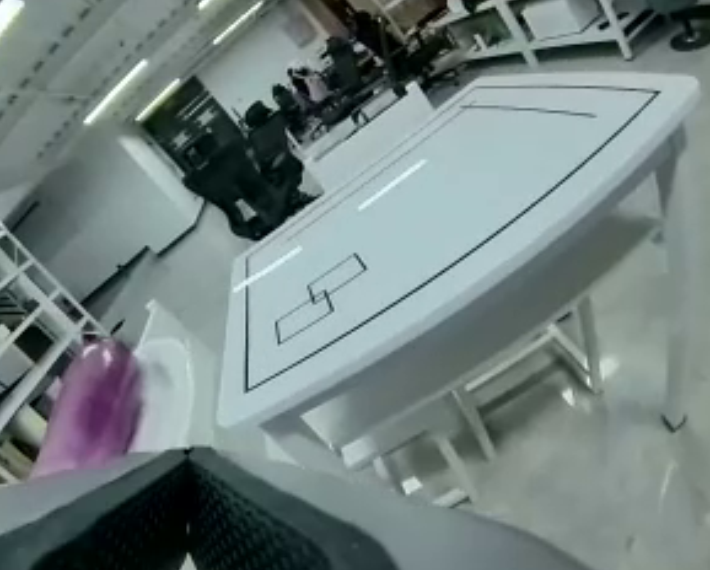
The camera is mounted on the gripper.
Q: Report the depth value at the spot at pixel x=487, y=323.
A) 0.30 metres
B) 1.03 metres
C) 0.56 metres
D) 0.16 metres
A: C
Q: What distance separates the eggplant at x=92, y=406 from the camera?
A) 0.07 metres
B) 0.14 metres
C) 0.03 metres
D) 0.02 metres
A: B
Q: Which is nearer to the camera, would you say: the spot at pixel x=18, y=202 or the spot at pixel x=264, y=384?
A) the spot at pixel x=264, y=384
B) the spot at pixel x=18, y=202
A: A
